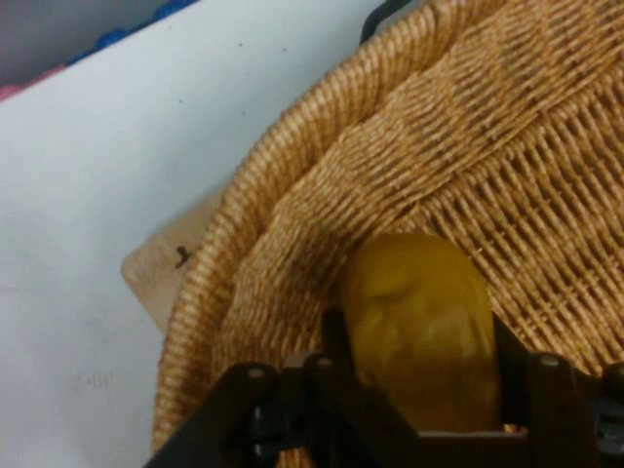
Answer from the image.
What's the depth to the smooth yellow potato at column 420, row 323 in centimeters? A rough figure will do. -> 15
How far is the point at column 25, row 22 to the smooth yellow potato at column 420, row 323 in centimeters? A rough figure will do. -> 50
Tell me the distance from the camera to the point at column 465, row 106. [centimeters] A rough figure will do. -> 22
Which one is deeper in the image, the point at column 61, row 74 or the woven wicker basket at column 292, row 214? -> point at column 61, row 74
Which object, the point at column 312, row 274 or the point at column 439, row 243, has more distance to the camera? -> point at column 312, row 274
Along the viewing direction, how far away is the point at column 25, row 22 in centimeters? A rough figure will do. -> 51
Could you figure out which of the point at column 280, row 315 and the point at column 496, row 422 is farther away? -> point at column 280, row 315
